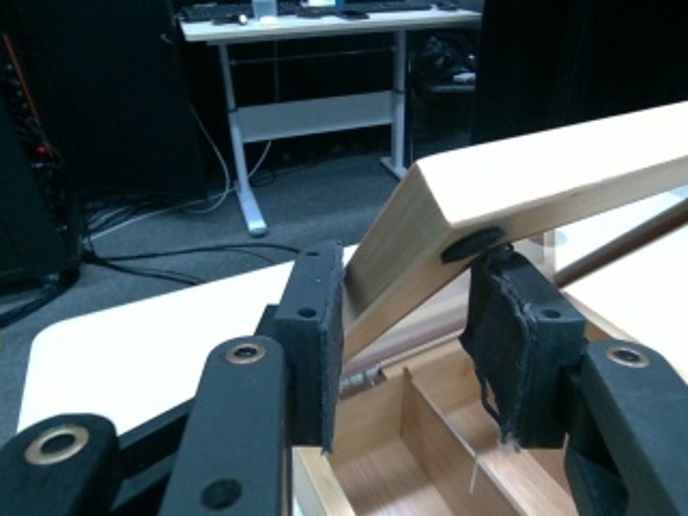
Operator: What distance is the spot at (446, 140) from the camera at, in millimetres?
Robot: 2576 millimetres
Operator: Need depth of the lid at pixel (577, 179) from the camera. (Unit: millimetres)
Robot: 80 millimetres
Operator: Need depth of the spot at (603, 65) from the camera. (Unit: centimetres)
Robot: 144.1 centimetres
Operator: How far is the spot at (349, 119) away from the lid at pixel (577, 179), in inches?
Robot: 85.3 inches
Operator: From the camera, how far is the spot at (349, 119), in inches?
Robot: 84.8 inches
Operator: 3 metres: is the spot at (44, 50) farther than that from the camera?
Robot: no
